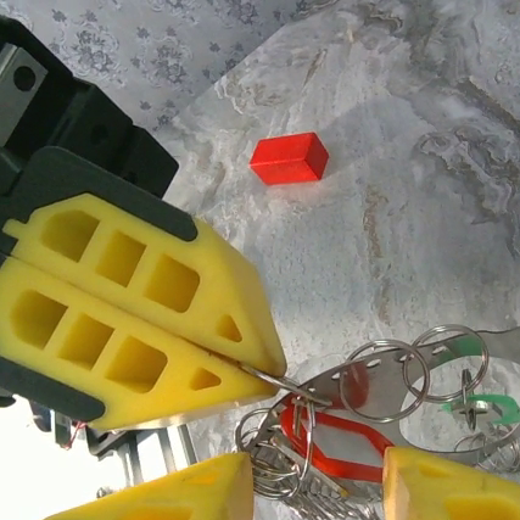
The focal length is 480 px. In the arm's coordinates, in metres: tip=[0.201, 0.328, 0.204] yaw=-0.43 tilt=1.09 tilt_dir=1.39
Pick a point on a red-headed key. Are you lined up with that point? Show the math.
Red-headed key: at (342, 446)
Going straight down, the gripper lands at: (372, 498)
Offset right in the picture ≈ -0.004 m
Offset up in the picture ≈ 0.011 m
Picture right, in the arm's axes = (cos(yaw), sin(yaw)) = (cos(-0.43), sin(-0.43)) = (0.909, -0.417)
Picture up, in the arm's axes = (-sin(yaw), cos(yaw)) = (0.417, 0.909)
Move = offset right × picture right + offset up × picture up = -0.004 × (0.909, -0.417) + 0.011 × (0.417, 0.909) = (0.001, 0.012) m
Target = tip + move = (0.201, 0.328) + (0.001, 0.012) = (0.202, 0.340) m
Distance to move = √(0.001² + 0.012²) = 0.012 m
Lined up (within 0.02 m)? 0.012 < 0.02, so yes
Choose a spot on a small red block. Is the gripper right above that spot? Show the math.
Small red block: at (288, 158)
Going straight down, the gripper lands at: (372, 498)
Offset right in the picture ≈ -0.091 m
Offset up in the picture ≈ 0.290 m
Picture right, in the arm's axes = (cos(yaw), sin(yaw)) = (cos(-0.43), sin(-0.43)) = (0.909, -0.417)
Picture up, in the arm's axes = (-sin(yaw), cos(yaw)) = (0.417, 0.909)
Move = offset right × picture right + offset up × picture up = -0.091 × (0.909, -0.417) + 0.290 × (0.417, 0.909) = (0.038, 0.302) m
Target = tip + move = (0.201, 0.328) + (0.038, 0.302) = (0.239, 0.630) m
Distance to move = √(0.038² + 0.302²) = 0.304 m
Lined up (within 0.02 m)? 0.304 ≥ 0.02, so no
